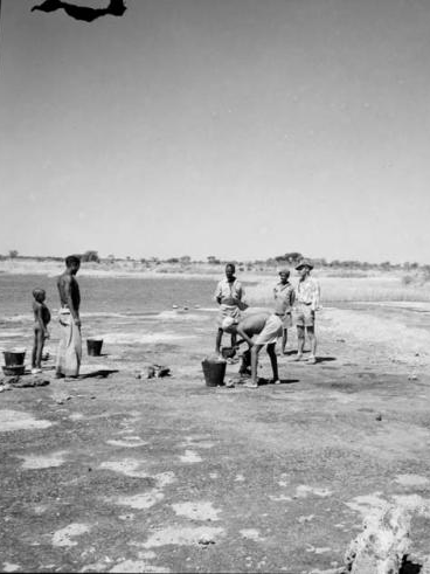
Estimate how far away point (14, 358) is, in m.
9.109
